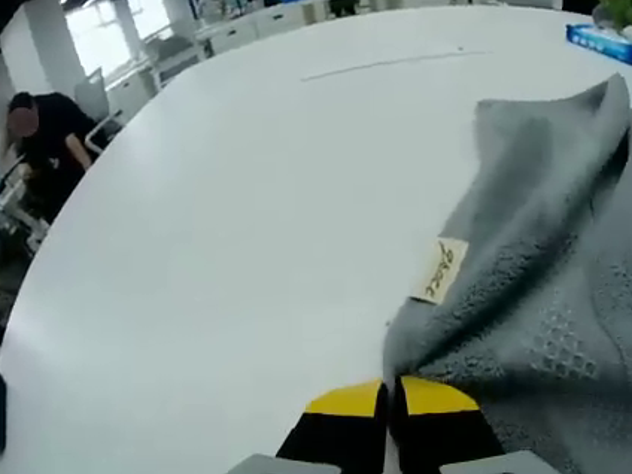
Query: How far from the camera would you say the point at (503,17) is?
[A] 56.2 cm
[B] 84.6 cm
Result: [A] 56.2 cm
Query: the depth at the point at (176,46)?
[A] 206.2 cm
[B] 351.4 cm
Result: [A] 206.2 cm
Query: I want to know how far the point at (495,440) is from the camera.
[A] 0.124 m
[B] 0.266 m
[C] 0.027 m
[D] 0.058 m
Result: [D] 0.058 m
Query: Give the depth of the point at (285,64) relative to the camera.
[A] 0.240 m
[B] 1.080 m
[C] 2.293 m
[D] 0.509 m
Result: [D] 0.509 m
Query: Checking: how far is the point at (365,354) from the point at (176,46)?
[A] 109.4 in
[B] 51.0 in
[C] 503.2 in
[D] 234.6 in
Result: [A] 109.4 in
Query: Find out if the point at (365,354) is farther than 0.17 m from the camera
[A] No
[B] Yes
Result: [A] No
